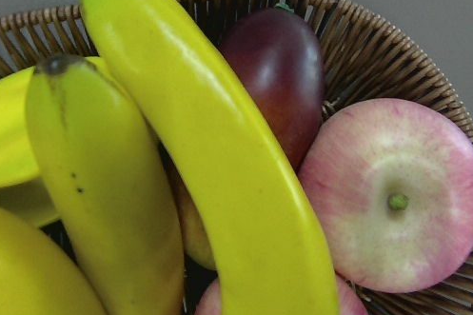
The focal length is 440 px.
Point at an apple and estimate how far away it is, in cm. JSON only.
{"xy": [390, 173], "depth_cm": 17.7}
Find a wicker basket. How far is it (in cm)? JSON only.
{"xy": [371, 61], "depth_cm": 23.5}
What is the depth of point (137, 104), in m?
0.15
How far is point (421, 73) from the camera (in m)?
0.23
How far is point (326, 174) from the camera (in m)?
0.18
